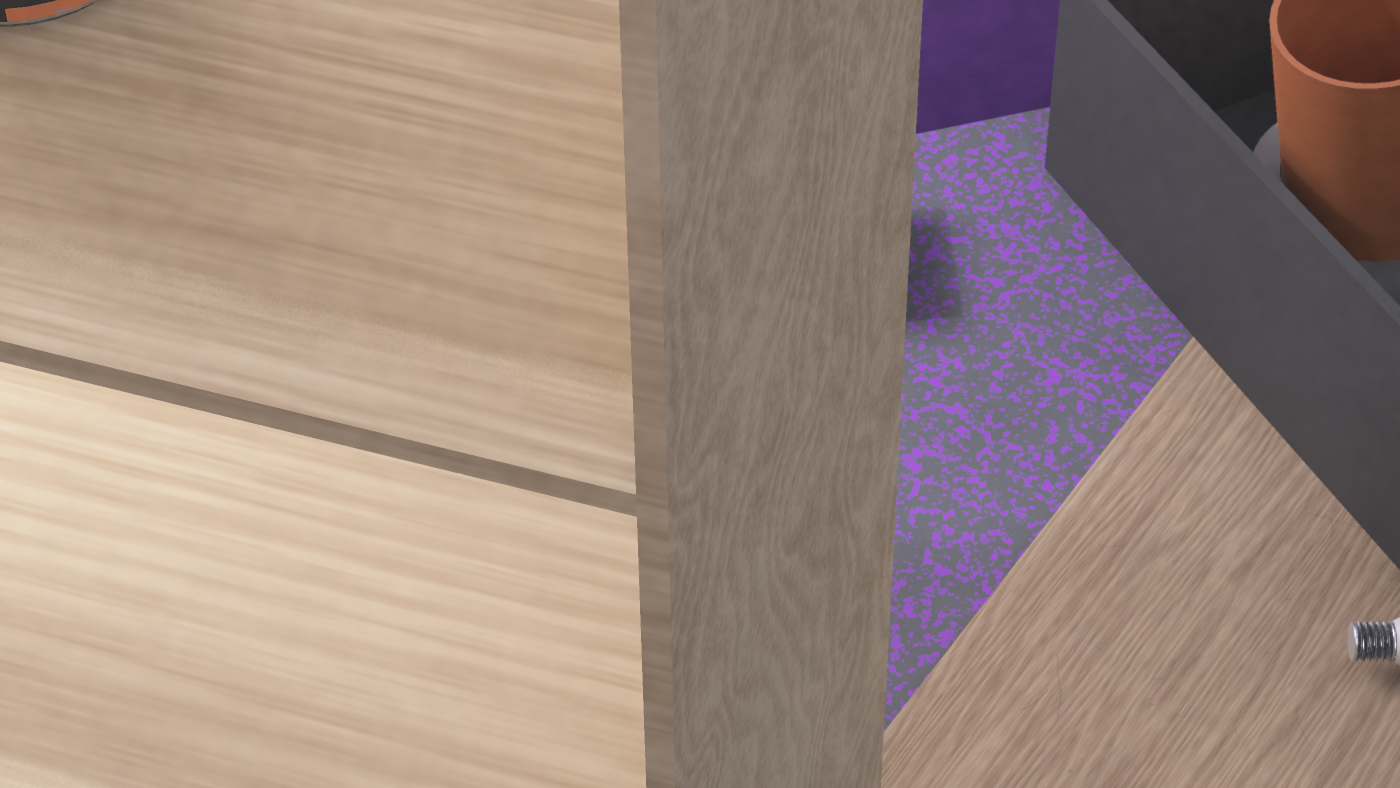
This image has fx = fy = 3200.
The estimated depth of the surface at (x=1145, y=627) from the camera is 1.33 m.
Out of the surface at (x=859, y=766) and the surface at (x=1083, y=81), closest to the camera is the surface at (x=859, y=766).
Relative to the camera, the surface at (x=1244, y=773) sits at a depth of 1.28 m.
As far as I can tell, the surface at (x=1242, y=466) is 1.40 m from the camera.
The surface at (x=905, y=580) lies at roughly 1.36 m from the camera.
The camera is separated from the surface at (x=861, y=747) by 1.13 m.
